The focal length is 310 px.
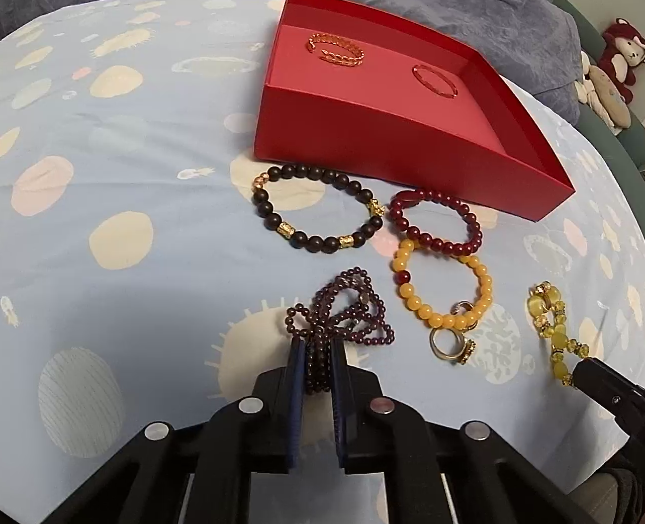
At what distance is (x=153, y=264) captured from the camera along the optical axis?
0.413ft

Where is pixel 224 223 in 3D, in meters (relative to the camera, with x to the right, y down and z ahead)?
(-0.048, -0.019, 0.145)

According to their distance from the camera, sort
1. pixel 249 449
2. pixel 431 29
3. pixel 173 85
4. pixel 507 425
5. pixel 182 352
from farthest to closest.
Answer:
pixel 431 29
pixel 173 85
pixel 507 425
pixel 182 352
pixel 249 449

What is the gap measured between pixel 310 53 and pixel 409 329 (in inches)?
10.15

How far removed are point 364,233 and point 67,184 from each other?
173 millimetres

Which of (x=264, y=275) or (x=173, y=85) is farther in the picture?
(x=173, y=85)

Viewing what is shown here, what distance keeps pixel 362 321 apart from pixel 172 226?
3.99 inches

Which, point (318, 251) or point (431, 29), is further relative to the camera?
point (431, 29)

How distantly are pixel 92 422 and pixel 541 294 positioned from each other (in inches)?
10.70

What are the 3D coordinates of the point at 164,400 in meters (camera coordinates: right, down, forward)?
(-0.063, 0.055, 0.103)

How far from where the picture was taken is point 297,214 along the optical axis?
0.158 m

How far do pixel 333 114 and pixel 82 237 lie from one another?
14.0cm

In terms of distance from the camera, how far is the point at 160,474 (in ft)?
0.168

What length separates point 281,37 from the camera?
0.824ft

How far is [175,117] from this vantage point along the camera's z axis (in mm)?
169

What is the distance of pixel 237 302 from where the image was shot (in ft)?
0.425

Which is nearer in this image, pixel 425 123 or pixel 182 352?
pixel 182 352

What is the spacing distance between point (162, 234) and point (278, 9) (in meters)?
0.361

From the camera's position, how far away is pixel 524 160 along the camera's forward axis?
0.236m

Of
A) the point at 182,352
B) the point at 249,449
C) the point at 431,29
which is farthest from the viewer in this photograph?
the point at 431,29

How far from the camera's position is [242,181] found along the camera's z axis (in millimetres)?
159

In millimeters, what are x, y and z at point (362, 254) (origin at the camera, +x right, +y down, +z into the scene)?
(20, -4, 158)

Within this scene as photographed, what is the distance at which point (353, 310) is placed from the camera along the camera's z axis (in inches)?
5.53
